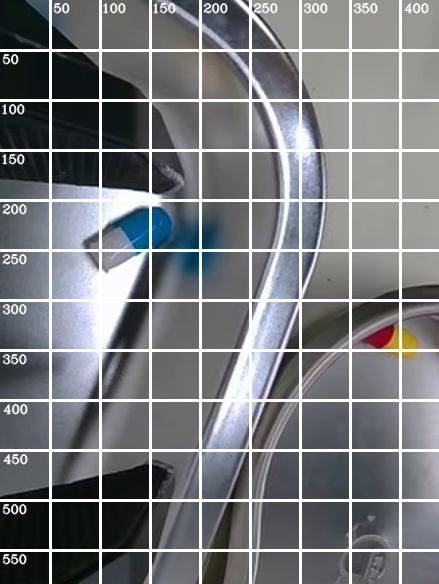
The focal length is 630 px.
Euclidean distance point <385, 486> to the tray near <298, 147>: 11 centimetres.
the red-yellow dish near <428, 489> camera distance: 19 centimetres.
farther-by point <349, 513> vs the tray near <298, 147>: 5 centimetres.
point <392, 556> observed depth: 19 centimetres.
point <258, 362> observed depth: 13 centimetres.
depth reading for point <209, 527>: 13 centimetres.
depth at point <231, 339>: 13 centimetres.
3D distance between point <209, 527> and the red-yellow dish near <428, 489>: 9 centimetres.
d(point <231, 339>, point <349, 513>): 8 centimetres.
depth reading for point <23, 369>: 13 centimetres.
